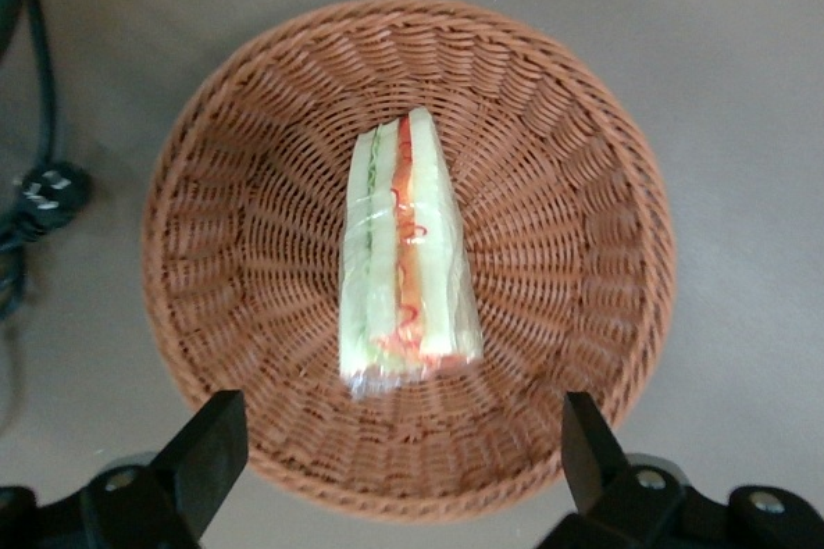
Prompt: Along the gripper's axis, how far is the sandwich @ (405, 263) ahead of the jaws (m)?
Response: Estimated 0.075 metres.

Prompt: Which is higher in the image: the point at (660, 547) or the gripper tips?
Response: The gripper tips are higher in the image.

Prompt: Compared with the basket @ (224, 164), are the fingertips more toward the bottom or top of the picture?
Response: The fingertips are closer to the bottom edge than the basket @ (224, 164).

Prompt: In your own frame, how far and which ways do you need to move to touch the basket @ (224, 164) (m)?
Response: The fingertips need to go 0.116 metres to the left, 0.063 metres up and 0.159 metres forward.

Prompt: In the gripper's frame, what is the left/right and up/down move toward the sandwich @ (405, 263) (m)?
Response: In the gripper's own frame, pointing the fingers straight at the sandwich @ (405, 263) calls for a shift of 0.006 metres to the left and 0.025 metres up.

